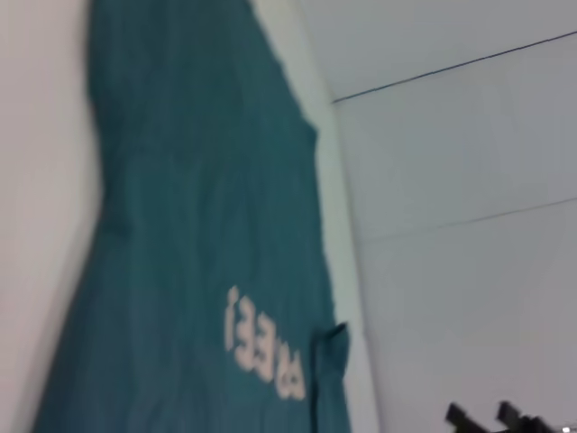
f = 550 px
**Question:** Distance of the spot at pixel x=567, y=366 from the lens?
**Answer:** The spot at pixel x=567, y=366 sits about 86 centimetres away.

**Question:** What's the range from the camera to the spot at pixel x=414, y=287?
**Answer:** 101 centimetres.

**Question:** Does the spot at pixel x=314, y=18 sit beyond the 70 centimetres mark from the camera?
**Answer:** yep

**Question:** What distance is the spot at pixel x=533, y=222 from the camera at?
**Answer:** That's 99 centimetres.

